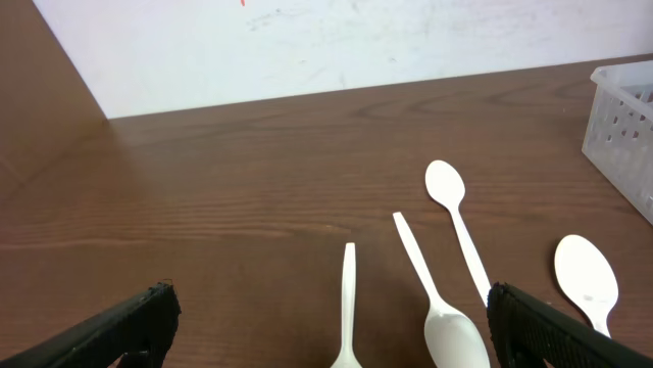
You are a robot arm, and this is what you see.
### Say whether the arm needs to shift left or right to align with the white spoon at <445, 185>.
right

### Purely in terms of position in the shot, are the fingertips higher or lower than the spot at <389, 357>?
higher

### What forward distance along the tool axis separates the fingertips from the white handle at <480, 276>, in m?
0.136 metres

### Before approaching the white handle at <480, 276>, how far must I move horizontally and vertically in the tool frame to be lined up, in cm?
right: 12.2 centimetres / down: 11.1 centimetres

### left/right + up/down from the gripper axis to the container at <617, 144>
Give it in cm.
right: 26.6 centimetres / down: 2.8 centimetres

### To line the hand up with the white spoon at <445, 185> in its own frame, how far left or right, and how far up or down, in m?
right: 0.122 metres / down: 0.082 metres

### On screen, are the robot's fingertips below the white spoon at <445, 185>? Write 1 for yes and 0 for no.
1

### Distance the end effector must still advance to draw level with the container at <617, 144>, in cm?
21.7 centimetres

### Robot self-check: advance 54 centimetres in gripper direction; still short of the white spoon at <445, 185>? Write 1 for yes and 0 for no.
0

